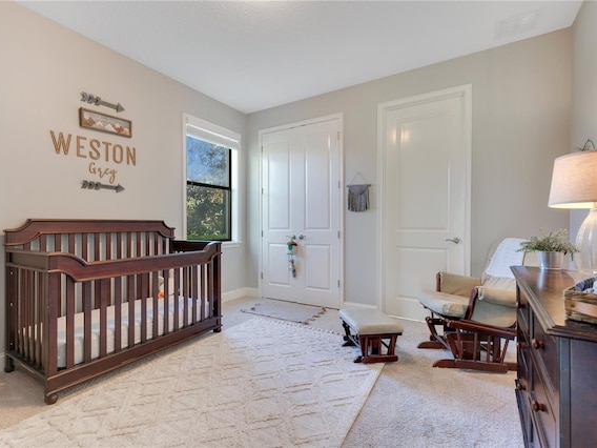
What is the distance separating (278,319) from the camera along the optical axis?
3222 mm

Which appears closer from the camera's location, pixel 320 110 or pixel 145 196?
pixel 145 196

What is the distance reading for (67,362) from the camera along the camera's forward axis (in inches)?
68.4

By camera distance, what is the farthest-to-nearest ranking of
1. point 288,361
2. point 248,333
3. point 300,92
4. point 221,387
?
point 300,92, point 248,333, point 288,361, point 221,387

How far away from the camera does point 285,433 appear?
4.78ft

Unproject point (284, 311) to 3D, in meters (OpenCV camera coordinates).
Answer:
(-0.17, 1.03, 3.50)

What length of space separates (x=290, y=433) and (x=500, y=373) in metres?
1.52

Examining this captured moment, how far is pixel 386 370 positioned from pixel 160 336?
1.70 m

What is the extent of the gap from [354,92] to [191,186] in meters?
2.24

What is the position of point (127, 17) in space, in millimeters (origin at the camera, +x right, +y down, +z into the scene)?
(-1319, -1594, 2287)

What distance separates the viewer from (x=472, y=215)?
2.86 m

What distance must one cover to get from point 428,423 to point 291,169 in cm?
305

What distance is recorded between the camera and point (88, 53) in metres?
2.53

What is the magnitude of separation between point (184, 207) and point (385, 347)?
8.33 ft

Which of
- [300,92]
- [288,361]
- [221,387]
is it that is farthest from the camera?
[300,92]

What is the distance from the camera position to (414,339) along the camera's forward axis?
2.64 metres

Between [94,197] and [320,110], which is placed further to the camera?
[320,110]

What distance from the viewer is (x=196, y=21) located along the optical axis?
2.33 meters

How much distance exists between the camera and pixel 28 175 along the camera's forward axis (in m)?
2.20

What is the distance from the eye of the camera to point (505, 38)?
8.56ft

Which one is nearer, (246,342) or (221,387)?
(221,387)

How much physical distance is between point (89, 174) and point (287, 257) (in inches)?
93.2

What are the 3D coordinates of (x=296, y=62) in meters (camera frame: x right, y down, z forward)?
(-0.02, -1.59, 2.94)
